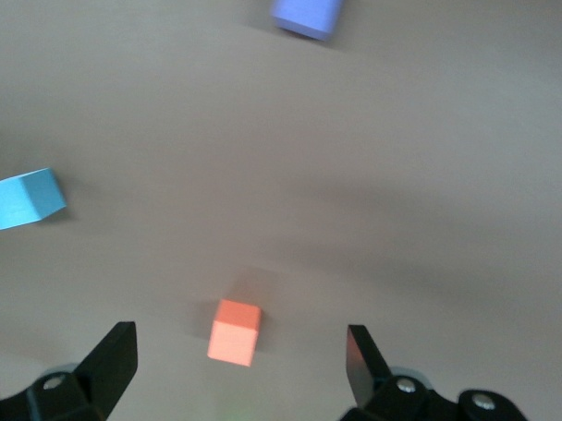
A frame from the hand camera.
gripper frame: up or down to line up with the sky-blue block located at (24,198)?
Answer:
Up
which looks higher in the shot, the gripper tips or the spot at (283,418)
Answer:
The gripper tips
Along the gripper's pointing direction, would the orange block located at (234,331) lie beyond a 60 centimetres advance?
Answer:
No
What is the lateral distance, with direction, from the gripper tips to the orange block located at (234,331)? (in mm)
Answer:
Left 34 millimetres
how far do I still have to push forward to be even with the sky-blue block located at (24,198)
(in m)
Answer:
0.300 metres
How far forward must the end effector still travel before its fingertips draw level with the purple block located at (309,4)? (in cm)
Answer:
23.7 centimetres
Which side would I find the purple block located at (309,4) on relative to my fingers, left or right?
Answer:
Right
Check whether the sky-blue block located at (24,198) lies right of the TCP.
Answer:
No
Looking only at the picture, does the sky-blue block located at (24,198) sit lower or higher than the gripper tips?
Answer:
Higher
